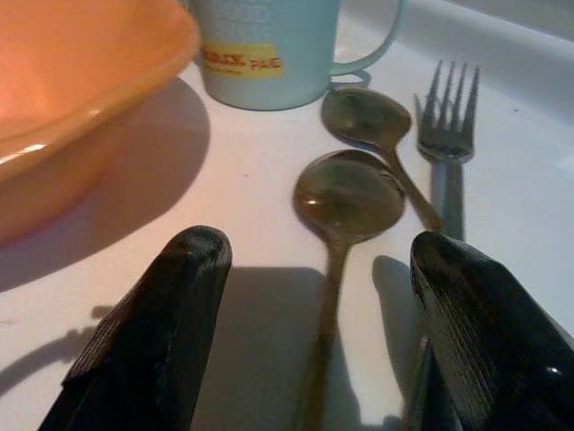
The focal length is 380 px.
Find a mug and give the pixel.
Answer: column 269, row 44
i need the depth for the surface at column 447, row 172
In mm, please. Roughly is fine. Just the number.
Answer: 160
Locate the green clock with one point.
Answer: green clock not visible
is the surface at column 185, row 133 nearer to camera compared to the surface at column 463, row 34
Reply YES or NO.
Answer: YES
